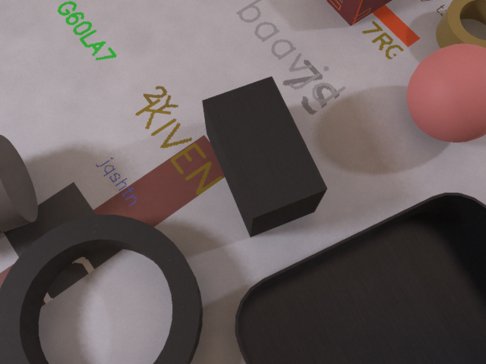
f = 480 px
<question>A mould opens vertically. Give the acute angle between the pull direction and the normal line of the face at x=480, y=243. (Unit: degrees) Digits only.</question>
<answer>90</answer>
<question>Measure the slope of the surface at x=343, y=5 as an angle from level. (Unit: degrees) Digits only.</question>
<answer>90</answer>
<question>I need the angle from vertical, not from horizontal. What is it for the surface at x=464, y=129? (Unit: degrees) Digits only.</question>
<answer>15</answer>
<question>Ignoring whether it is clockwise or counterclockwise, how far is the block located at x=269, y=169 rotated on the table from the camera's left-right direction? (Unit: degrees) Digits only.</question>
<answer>68</answer>
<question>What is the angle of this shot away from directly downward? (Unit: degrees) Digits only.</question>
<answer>20</answer>
